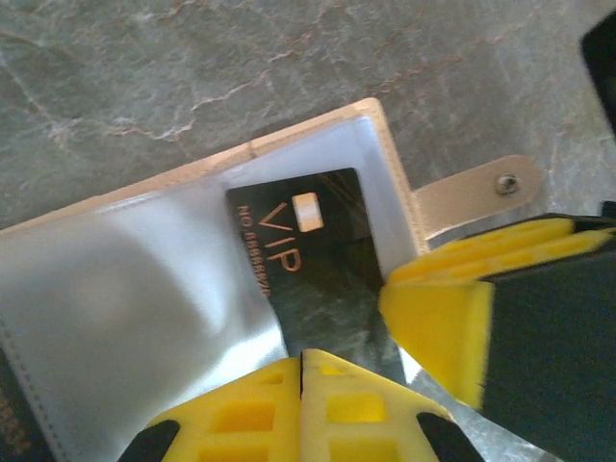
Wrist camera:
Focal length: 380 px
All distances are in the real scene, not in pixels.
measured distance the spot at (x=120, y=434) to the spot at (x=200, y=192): 6.2 cm
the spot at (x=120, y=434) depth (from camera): 8.7 cm
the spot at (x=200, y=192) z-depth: 10.4 cm
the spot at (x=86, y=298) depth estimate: 8.5 cm
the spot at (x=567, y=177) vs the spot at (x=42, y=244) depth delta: 19.8 cm
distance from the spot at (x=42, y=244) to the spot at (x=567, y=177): 32.4 cm
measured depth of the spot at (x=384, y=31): 16.3 cm
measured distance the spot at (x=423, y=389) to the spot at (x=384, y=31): 15.2 cm
